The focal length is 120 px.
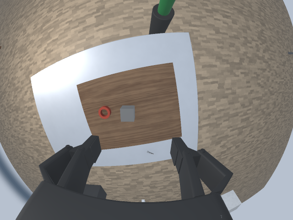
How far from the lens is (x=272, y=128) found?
1.302 metres

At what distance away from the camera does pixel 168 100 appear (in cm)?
46.1

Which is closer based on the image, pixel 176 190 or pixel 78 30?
pixel 78 30

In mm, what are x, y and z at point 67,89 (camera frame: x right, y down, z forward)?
(-357, -94, 432)

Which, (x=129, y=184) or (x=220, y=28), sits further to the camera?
(x=129, y=184)

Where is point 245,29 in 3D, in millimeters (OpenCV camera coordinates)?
(1289, -1056, 841)

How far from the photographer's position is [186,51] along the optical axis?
405mm

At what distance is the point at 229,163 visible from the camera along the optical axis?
1414 mm

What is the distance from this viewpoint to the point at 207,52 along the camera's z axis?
37.94 inches

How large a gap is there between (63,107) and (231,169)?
7.895ft

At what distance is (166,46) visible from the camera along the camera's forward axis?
15.70 inches

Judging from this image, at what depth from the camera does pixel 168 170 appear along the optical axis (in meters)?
1.360

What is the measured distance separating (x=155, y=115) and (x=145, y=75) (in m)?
0.167

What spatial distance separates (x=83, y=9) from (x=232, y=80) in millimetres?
1855

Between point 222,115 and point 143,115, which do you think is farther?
point 222,115

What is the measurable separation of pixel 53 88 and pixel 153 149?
574 mm

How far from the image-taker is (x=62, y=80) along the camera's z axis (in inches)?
16.54

